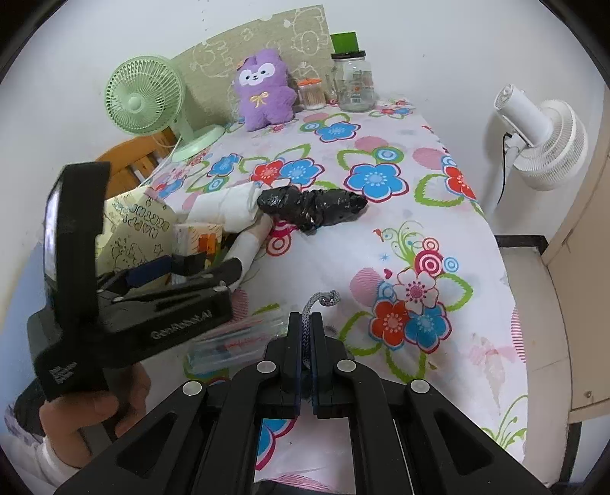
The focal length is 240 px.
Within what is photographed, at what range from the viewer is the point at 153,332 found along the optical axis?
9.2 cm

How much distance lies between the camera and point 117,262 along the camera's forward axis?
19.0 cm

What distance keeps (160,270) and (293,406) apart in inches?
7.79

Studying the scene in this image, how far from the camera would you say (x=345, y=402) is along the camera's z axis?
2.55 inches

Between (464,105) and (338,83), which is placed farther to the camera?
(464,105)

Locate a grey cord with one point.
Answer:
(323, 299)

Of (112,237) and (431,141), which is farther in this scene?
(431,141)

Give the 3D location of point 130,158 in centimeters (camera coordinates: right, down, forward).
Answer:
(-67.1, -39.8, 66.3)

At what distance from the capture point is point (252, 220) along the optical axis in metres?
0.226

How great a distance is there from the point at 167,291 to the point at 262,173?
272 millimetres

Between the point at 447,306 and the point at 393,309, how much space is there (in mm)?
48

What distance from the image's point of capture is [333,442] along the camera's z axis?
0.422 feet

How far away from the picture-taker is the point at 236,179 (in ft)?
1.177

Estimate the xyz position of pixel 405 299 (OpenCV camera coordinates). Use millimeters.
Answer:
(85, 32, 180)

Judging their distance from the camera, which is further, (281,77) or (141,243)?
(281,77)

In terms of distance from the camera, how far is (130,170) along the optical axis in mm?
730

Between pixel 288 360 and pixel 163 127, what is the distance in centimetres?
60.0

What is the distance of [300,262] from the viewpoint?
8.98 inches
